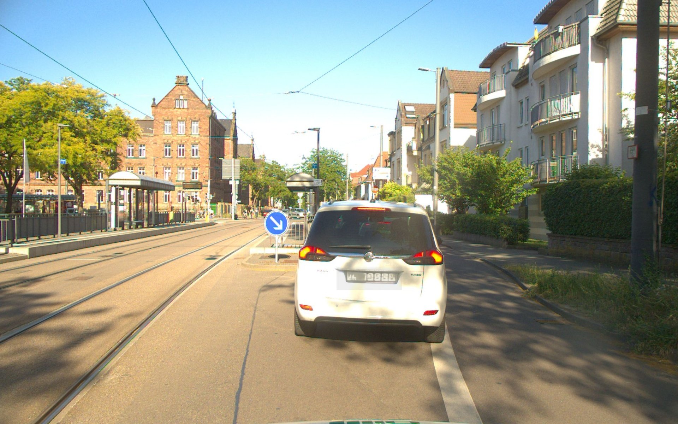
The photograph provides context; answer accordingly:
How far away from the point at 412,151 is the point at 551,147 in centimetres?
3521

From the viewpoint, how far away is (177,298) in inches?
387

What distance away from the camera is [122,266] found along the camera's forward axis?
49.5 feet

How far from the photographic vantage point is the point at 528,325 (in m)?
7.98

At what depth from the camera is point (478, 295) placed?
35.4 ft

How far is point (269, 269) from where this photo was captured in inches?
566

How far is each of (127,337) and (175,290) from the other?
391cm

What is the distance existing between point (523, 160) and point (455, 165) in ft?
13.0

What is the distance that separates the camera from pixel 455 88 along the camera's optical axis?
50.2 meters

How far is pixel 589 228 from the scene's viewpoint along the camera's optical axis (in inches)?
655

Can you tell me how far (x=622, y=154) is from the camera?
23730mm

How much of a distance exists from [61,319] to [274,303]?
10.3 ft

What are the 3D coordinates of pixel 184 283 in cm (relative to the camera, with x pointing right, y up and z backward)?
(-335, -148, -1192)

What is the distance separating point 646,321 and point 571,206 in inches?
431

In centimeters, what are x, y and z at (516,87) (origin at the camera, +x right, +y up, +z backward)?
(1038, 700, -3449)

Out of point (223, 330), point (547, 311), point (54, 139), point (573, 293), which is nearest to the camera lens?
point (223, 330)

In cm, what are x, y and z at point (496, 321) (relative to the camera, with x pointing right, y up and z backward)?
(223, -157, -835)

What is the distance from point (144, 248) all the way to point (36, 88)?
122 ft

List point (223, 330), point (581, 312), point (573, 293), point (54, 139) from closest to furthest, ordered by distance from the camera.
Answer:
point (223, 330), point (581, 312), point (573, 293), point (54, 139)

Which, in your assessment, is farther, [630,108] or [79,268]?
[630,108]

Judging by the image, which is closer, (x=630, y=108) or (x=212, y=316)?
(x=212, y=316)

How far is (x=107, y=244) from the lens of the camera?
2368 centimetres

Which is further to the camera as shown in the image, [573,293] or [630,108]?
[630,108]
